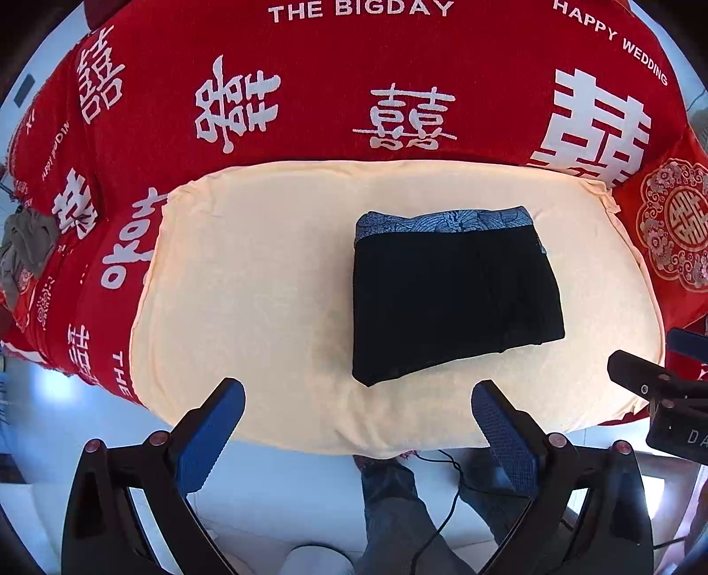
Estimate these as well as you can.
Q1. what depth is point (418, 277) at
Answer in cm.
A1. Approximately 34.3 centimeters.

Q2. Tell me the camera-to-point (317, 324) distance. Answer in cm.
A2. The depth is 40.8 centimeters.

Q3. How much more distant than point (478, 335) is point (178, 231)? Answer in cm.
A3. About 17.1 centimeters.

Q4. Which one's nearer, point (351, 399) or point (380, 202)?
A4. The nearer one is point (351, 399).

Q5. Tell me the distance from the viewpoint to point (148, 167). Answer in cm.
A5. Somewhere near 48.6 centimeters.

